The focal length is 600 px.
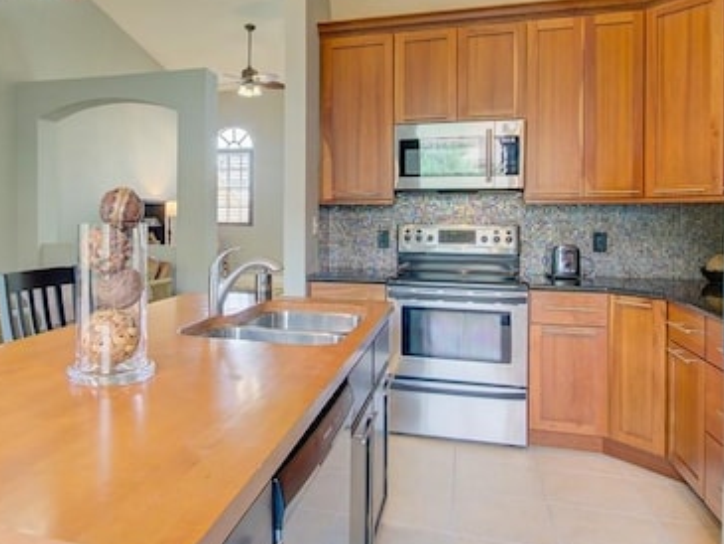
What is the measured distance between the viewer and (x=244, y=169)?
10.7m

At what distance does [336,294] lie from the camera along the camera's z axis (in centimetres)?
369

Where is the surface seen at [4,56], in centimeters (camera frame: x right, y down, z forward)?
(-405, -244, 606)

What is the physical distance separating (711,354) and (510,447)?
48.0 inches

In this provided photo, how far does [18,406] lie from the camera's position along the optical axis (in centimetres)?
111

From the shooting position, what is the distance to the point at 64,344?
1628 mm

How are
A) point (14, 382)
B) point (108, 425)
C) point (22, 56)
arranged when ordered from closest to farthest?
1. point (108, 425)
2. point (14, 382)
3. point (22, 56)

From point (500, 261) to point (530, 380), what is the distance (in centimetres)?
82

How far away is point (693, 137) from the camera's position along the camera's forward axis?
11.1ft

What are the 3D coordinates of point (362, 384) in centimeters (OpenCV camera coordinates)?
(-1, 34, 187)

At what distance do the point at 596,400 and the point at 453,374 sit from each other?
2.49ft

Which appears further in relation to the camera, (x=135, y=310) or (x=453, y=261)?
(x=453, y=261)

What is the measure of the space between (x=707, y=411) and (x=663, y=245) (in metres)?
1.35

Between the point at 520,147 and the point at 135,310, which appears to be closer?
the point at 135,310

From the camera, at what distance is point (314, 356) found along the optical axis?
157 cm

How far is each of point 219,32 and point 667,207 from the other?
6286mm

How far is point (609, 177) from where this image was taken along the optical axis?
146 inches

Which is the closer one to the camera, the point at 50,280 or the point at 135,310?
the point at 135,310

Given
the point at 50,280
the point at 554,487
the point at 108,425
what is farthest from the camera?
the point at 554,487

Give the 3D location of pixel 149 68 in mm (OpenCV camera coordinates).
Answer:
(-3318, -3179, 8696)

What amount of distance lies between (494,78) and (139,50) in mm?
6620

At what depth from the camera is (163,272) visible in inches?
268

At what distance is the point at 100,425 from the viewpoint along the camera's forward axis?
3.40 ft
